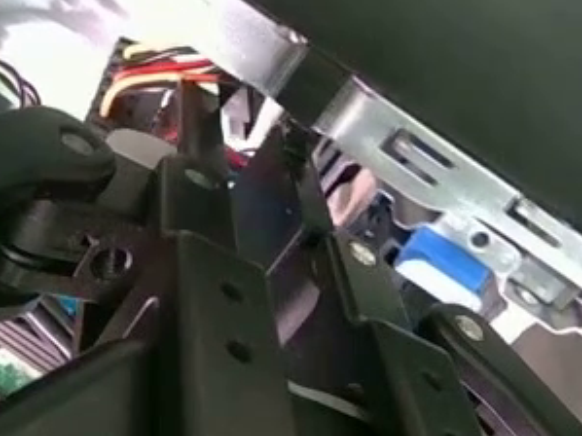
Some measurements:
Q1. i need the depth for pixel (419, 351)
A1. 0.106 meters

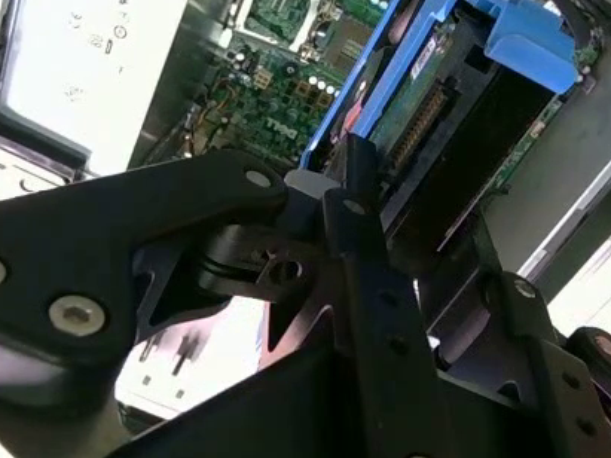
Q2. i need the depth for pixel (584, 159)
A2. 0.363 meters

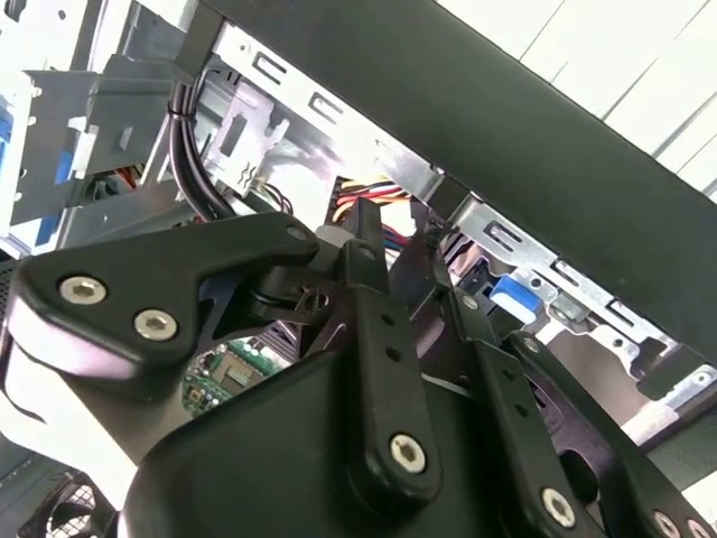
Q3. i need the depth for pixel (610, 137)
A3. 0.120 meters

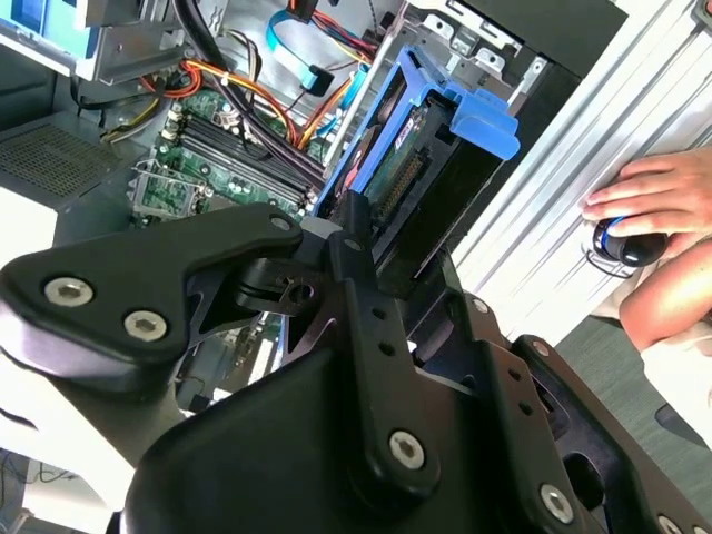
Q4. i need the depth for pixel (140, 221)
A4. 0.473 meters

